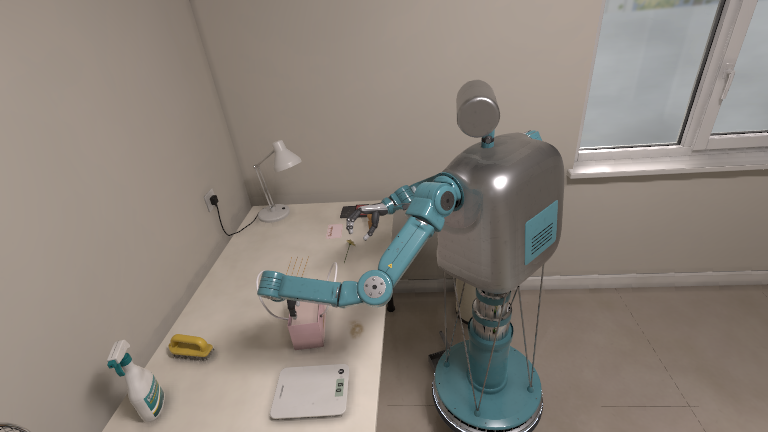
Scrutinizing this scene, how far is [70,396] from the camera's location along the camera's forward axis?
3.686ft

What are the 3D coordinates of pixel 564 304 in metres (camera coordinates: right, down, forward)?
(1.088, 0.533, 2.413)

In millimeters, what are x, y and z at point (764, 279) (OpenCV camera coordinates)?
(2272, 379, 2390)

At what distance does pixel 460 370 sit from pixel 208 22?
6.395 feet

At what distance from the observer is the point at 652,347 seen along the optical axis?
6.902 feet

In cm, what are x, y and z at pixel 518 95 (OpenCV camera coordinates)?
(64.8, -58.0, 192.8)

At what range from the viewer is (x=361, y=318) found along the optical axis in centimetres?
145.2

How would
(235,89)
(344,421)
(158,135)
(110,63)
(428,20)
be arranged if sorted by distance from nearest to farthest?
(344,421) → (110,63) → (158,135) → (428,20) → (235,89)

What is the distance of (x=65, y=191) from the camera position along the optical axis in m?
1.135

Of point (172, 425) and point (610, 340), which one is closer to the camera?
point (172, 425)

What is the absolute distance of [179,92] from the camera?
5.566 ft

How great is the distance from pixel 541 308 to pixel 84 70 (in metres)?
2.417

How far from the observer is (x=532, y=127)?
2006 mm

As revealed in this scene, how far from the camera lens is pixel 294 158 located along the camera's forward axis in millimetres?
1816

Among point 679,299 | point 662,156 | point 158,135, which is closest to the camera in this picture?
point 158,135

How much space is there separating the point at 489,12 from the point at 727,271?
6.901 feet

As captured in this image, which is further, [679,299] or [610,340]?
[679,299]

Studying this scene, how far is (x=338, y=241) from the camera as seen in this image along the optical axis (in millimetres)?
1885

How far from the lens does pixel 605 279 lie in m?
2.464

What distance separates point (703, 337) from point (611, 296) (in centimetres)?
46.6

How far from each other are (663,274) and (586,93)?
1.259 metres

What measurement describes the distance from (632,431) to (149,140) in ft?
7.632
